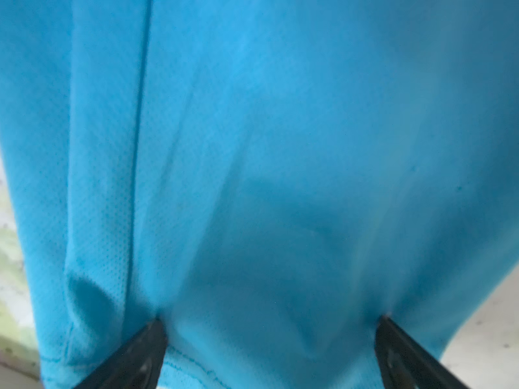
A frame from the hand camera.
Q1. Is the blue cloth at x=300, y=135 right of the gripper or left of it?
A1. right

Q2. End effector frame, image vertical: up or down toward the blue cloth at x=300, y=135?
A2. up

